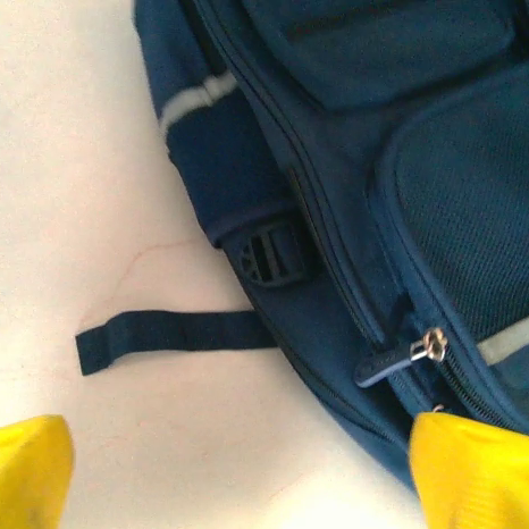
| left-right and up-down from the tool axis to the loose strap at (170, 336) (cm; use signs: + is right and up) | (-4.1, -8.3) |
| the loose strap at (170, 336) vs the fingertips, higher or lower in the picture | higher |
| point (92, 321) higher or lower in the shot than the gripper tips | higher |
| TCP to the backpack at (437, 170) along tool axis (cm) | 12.2 |
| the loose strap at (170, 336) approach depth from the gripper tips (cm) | 15.3 |
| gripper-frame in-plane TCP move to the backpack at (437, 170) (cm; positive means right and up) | (8.4, 2.6) |
